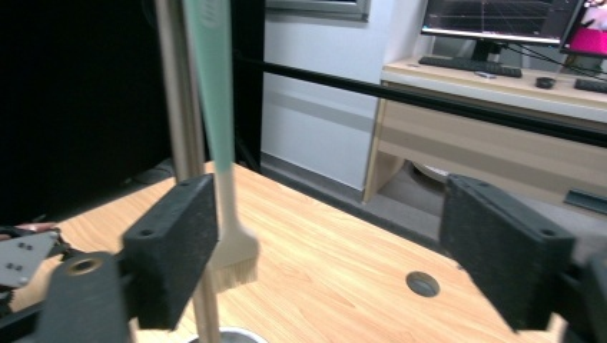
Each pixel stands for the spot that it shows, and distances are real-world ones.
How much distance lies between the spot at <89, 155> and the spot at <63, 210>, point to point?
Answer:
23.6 cm.
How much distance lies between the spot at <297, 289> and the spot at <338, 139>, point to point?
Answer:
127.1 cm.
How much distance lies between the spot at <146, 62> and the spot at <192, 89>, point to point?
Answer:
131.5 cm.
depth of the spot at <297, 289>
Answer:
44.9 cm.
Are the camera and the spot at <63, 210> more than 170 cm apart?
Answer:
No.
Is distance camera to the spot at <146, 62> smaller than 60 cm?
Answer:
No.
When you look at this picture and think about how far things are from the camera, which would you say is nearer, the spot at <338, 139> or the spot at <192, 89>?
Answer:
The spot at <192, 89>.
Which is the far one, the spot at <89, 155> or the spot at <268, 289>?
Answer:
The spot at <89, 155>.
